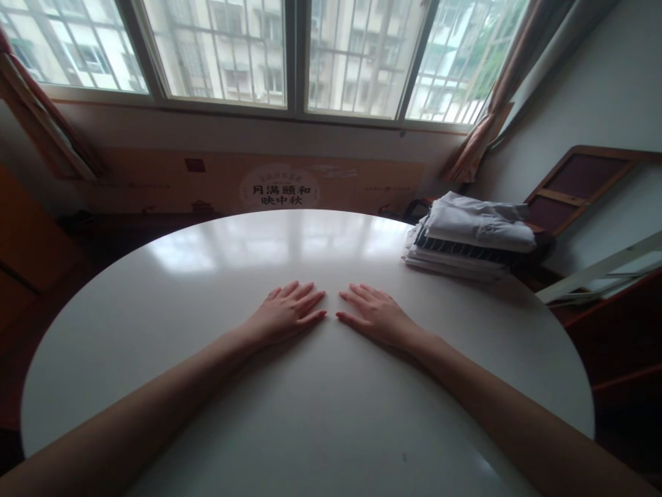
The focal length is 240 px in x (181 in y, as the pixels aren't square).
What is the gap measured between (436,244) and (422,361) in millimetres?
275

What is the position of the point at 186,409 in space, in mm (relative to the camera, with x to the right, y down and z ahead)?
(-140, 205, 221)

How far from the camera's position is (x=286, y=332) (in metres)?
0.309

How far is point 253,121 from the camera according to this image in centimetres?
132.1

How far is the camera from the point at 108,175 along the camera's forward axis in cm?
124.4

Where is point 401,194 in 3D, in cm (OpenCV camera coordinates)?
(54.3, -54.2, 183.9)

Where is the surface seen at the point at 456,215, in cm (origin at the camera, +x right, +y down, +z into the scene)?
(23.7, -8.2, 45.3)

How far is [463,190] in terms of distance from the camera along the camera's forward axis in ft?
6.140

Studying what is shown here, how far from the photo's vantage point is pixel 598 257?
1.234 m

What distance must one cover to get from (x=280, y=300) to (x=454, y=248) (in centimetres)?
33.8

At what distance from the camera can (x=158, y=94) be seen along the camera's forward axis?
113.5 cm

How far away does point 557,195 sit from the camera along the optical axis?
1.364m

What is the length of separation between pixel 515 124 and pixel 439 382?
6.719ft

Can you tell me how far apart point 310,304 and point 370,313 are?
9.1 centimetres

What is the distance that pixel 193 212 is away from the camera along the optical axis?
63.04 inches

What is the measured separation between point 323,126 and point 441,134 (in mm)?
783

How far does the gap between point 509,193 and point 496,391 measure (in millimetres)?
1755

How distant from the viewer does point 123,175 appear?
127.3cm
